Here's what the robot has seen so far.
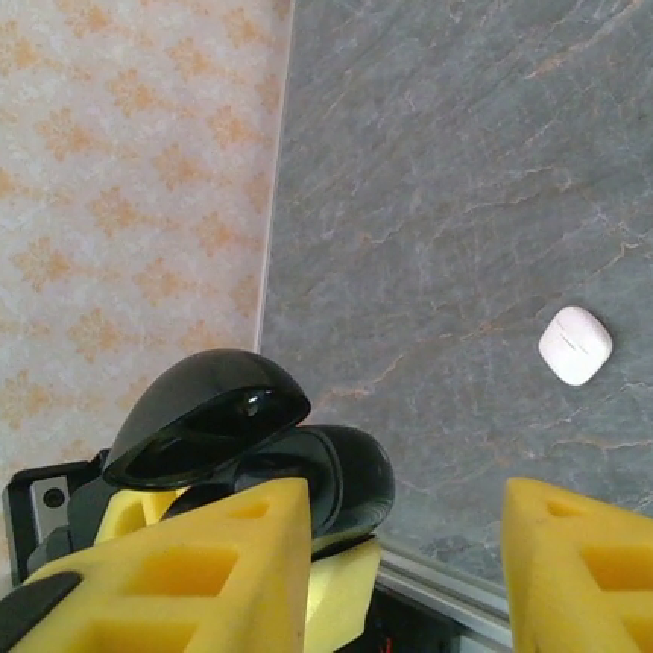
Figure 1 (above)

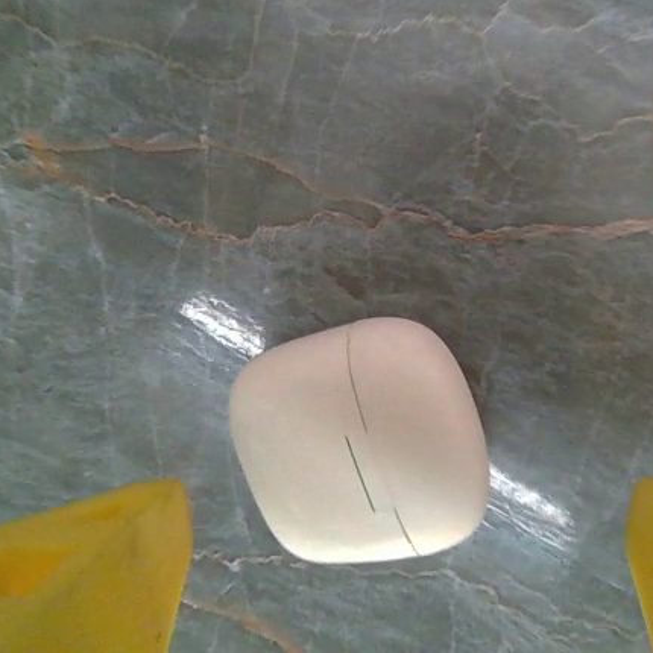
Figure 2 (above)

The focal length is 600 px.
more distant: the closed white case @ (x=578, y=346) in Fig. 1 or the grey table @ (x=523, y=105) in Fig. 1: The grey table
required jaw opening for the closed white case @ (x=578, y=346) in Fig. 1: 0.044 m
